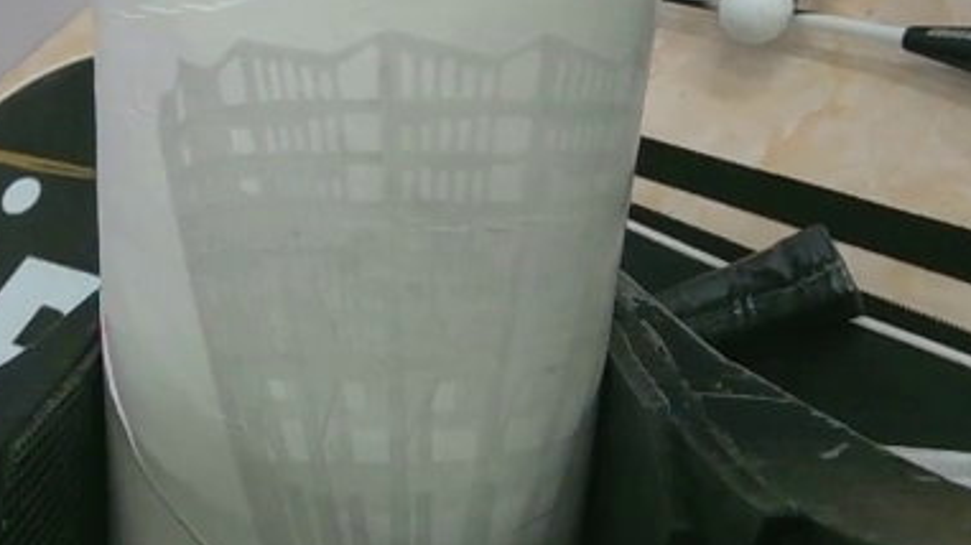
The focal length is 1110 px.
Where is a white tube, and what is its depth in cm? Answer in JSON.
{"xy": [391, 49], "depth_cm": 8.3}
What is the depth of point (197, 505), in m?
0.096
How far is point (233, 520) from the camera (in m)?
0.094
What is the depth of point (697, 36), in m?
0.464
